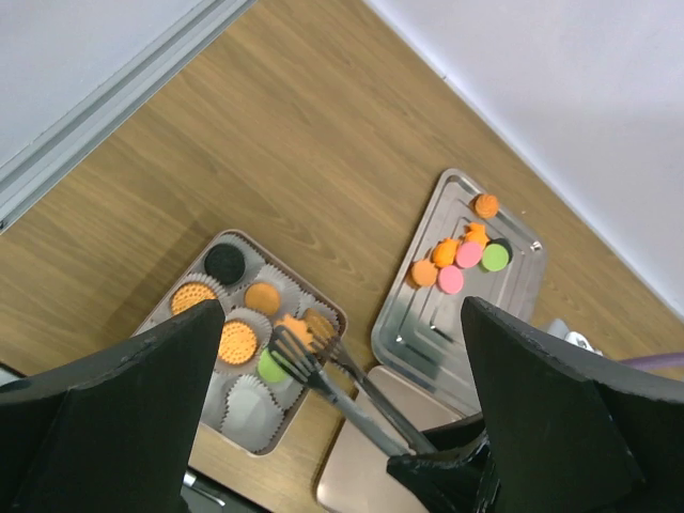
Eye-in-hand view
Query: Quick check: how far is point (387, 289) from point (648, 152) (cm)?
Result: 50.0 centimetres
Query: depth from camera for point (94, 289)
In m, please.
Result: 0.433 metres
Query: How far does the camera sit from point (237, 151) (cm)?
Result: 53.6 centimetres
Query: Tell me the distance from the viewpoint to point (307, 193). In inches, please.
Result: 22.4 inches
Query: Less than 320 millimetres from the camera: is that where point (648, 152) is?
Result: No
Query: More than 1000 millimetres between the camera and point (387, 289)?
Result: No
